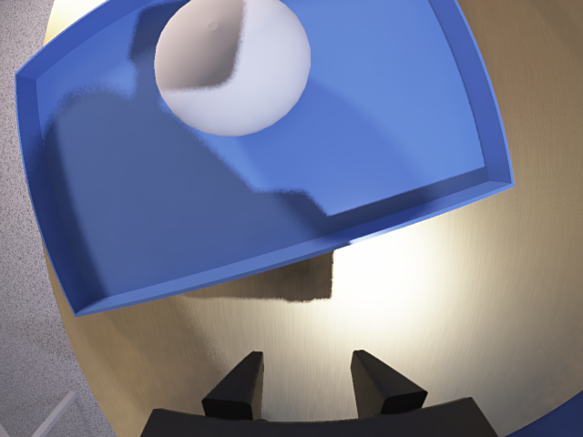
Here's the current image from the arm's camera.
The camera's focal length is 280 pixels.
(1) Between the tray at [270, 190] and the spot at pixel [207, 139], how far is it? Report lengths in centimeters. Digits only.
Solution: 4.5
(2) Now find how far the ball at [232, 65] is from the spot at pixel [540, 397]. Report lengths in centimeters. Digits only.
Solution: 45.1
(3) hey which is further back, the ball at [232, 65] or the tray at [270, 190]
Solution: tray
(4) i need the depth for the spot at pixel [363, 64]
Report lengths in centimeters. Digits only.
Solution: 13.5
